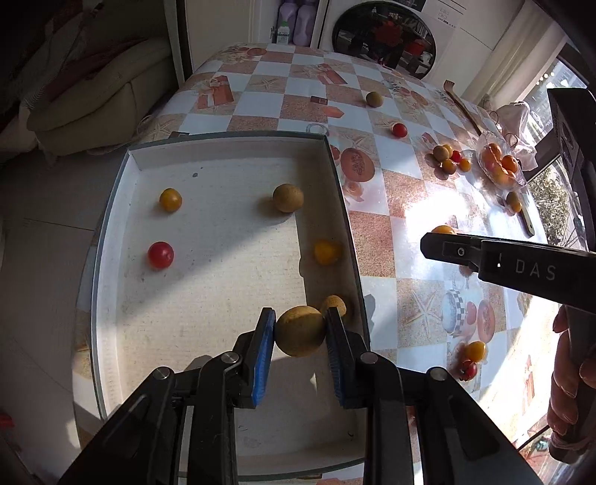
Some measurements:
farther from camera (the point at 397,376 vs the point at 378,347): The point at 378,347
the point at 162,155 vs the point at 234,361 farther: The point at 162,155
camera-to-point at 406,305 distance: 19.8 cm
the point at 316,402 distance from lens: 15.7 cm
